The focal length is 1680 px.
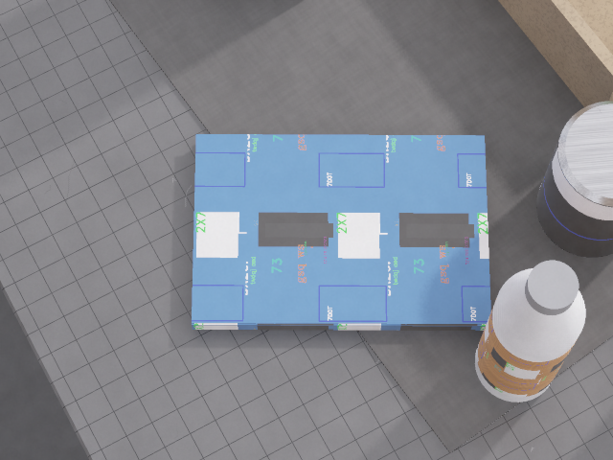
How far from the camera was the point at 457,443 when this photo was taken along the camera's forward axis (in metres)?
1.13

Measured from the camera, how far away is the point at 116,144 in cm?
120.3

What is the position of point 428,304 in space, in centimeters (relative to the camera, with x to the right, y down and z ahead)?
(8.3, 5.1, 114.9)

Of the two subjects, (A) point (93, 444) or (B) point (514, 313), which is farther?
(A) point (93, 444)

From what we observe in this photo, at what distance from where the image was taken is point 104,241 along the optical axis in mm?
1179

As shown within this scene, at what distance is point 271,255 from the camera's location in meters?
1.16

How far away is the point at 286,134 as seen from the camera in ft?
3.90

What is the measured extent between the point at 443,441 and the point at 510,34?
1.011ft

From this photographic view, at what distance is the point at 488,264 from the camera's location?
115.9cm

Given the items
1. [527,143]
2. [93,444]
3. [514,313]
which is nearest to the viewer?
[514,313]

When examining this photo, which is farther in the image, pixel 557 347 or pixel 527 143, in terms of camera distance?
pixel 527 143

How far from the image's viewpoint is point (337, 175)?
1.18 metres

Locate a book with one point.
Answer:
(340, 233)

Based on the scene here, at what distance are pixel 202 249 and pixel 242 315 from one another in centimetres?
5.5

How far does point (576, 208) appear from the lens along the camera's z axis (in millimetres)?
1100

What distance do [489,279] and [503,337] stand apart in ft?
0.46

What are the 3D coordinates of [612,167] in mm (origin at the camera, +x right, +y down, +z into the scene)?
(196, -40, 1079)

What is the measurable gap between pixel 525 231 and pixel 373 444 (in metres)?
0.19
